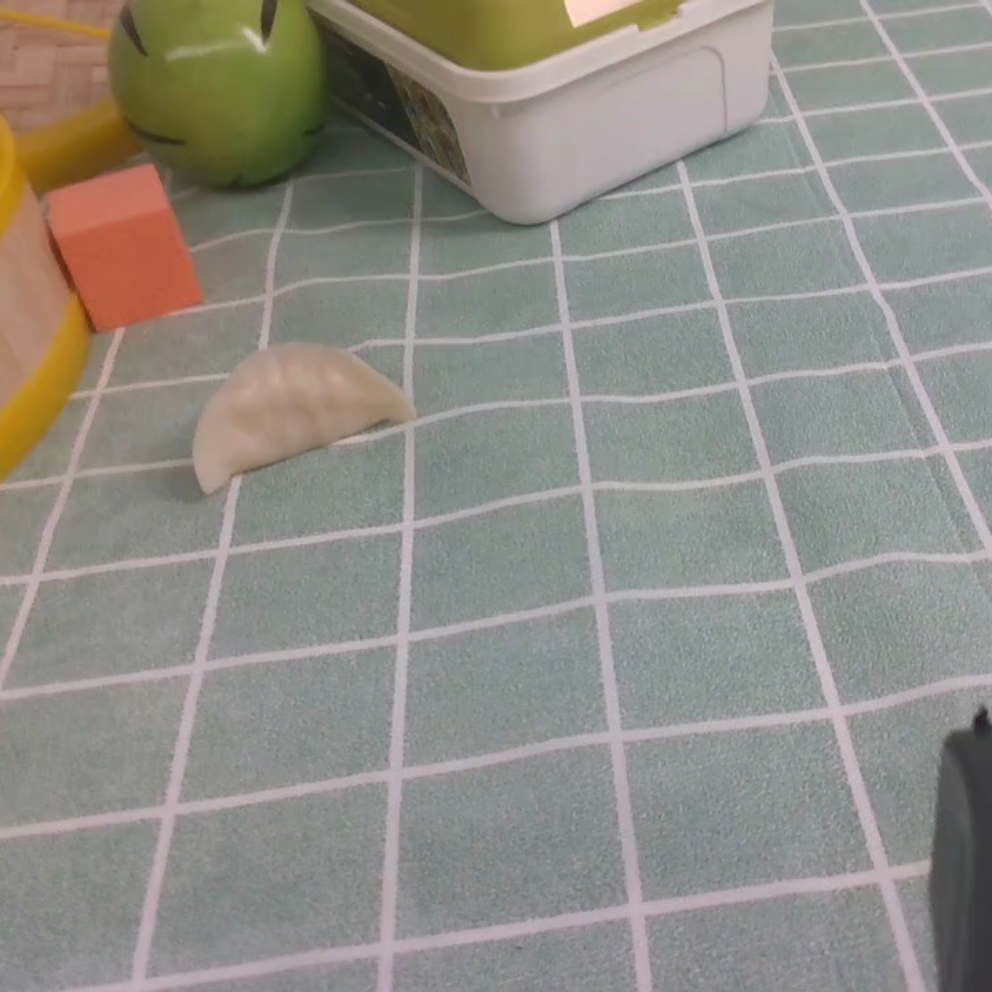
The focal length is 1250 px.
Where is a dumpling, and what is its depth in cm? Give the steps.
Pixel: (301, 397)
Endpoints: (195, 436), (375, 371)
Size in pixels = sqrt((375 - 195)^2 + (436 - 371)^2) = 191 px
True size ≈ 5.1 cm
Depth = focal length * true size / size in pixels = 1250 * 5.1 / 191 = 33.4 cm
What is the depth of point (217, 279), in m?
0.42
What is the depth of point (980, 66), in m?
0.48
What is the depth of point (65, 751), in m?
0.28
